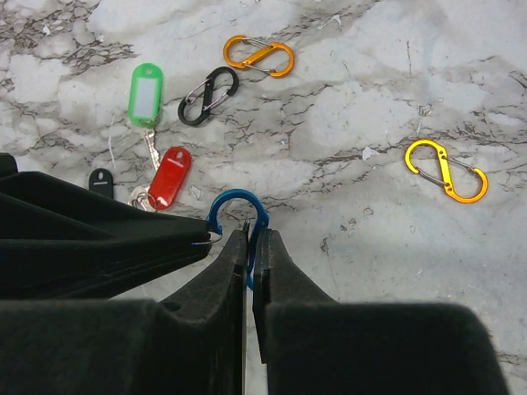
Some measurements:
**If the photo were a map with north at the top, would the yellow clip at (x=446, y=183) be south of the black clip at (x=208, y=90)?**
yes

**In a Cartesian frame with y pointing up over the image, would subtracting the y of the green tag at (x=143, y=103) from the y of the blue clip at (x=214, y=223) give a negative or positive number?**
negative

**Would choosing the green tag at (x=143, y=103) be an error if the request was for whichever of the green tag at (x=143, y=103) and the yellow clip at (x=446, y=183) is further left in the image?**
no

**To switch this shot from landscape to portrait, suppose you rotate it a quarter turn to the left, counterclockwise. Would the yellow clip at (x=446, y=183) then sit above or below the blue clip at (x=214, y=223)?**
above

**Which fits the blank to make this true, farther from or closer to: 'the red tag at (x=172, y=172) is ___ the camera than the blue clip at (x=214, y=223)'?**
farther from

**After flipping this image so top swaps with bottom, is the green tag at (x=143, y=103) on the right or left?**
left

